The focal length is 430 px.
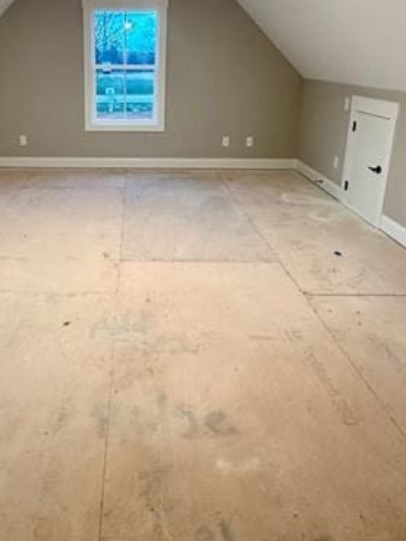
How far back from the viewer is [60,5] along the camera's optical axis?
439cm

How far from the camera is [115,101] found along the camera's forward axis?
5.17 meters

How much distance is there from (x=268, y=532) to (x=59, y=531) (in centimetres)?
68

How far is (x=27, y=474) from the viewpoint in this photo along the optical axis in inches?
67.4

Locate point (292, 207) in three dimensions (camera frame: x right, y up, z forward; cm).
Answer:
(87, 69, 449)

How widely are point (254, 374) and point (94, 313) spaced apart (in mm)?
952

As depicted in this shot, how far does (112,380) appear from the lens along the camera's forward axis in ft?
7.07

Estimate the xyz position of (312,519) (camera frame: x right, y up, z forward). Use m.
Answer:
(0.33, -0.77, 1.74)

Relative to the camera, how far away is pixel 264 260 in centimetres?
337

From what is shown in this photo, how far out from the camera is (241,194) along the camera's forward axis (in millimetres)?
4768

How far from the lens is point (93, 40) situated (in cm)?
466

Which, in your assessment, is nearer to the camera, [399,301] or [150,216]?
[399,301]

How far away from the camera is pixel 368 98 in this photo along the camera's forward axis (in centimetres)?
399

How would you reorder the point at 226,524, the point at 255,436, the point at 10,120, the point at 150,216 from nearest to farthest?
the point at 226,524 → the point at 255,436 → the point at 150,216 → the point at 10,120

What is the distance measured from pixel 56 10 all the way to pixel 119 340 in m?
4.23

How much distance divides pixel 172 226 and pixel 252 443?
2.18 meters

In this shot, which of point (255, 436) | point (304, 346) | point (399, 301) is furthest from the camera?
point (399, 301)

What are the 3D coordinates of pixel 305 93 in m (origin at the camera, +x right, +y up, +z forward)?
(1.27, 2.26, 5.28)

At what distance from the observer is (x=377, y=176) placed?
13.2ft

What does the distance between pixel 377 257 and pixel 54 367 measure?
2.55 meters

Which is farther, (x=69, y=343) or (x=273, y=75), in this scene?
(x=273, y=75)

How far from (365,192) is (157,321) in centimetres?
264
